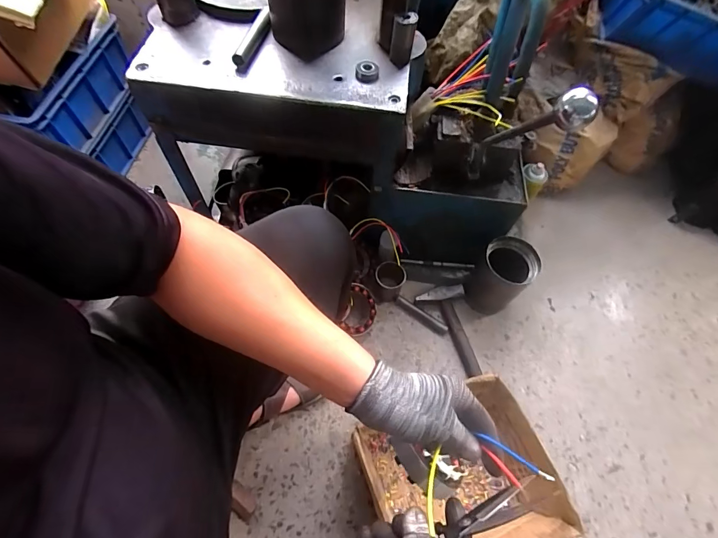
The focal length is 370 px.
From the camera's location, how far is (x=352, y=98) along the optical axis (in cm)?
60.8

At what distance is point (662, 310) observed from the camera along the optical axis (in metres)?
0.945

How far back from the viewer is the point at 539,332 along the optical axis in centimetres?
89.6

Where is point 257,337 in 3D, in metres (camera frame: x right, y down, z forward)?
(-0.098, 0.067, 0.358)

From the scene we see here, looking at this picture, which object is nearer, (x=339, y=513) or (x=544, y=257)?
(x=339, y=513)

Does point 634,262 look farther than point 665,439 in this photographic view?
Yes

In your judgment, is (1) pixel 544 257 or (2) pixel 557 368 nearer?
(2) pixel 557 368

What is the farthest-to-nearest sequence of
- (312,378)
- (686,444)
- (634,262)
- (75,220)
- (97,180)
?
1. (634,262)
2. (686,444)
3. (312,378)
4. (97,180)
5. (75,220)

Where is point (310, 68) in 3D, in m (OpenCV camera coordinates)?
(-0.082, -0.343, 0.632)

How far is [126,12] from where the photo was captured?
3.913 feet

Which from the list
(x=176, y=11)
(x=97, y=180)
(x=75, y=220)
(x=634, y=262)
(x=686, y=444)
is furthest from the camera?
(x=634, y=262)

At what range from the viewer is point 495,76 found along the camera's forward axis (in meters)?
0.637

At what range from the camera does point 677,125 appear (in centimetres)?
109.1

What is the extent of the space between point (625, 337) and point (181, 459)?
100.2cm

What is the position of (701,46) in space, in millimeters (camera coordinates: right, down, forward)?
(824, -535, 890)

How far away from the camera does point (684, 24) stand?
0.827m

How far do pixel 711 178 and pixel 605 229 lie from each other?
0.945ft

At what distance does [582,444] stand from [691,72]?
99.0 cm

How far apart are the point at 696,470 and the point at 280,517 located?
0.851 meters

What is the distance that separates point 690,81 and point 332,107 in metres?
1.054

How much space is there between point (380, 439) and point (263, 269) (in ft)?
1.750

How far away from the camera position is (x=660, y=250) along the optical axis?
39.66 inches

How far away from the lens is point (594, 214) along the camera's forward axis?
3.441 ft
